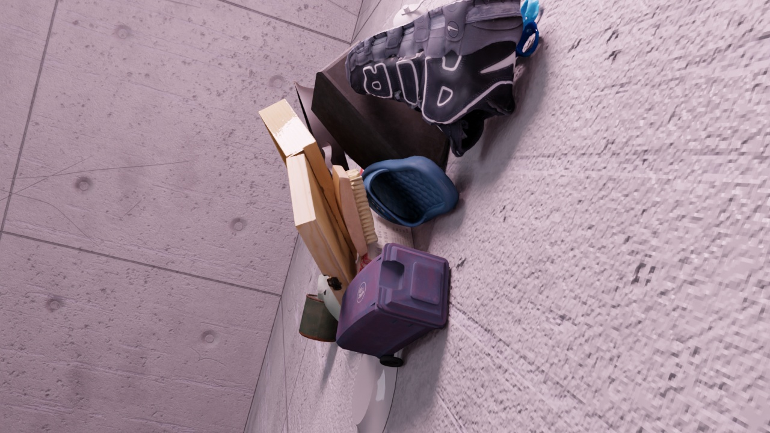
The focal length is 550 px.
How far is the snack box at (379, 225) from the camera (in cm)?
84.4
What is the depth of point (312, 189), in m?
0.750
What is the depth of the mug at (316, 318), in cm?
113.6
